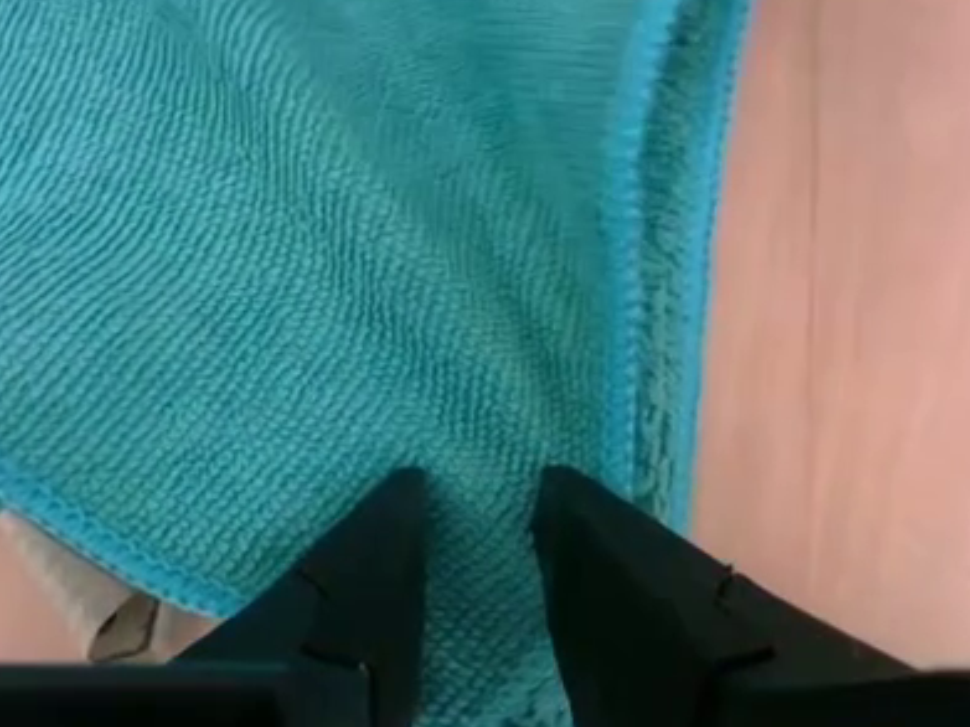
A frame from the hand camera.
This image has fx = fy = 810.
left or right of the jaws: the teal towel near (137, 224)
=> Left.
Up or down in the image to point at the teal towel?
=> Up.
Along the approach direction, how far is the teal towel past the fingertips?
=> 0.021 m.
